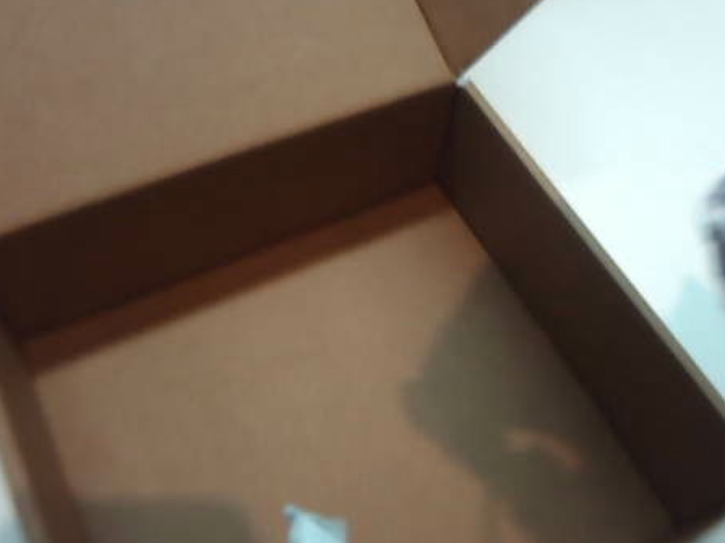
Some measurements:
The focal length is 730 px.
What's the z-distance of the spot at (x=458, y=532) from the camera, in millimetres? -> It's about 269 mm away.
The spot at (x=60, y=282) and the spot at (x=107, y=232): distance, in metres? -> approx 0.028 m
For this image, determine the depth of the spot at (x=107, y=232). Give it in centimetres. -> The camera is 27.8 cm from the spot at (x=107, y=232).
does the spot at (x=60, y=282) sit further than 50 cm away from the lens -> No
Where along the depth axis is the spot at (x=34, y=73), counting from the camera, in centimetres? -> I'd say 27.8 cm.
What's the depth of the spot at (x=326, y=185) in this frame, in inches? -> I'd estimate 12.7 in.
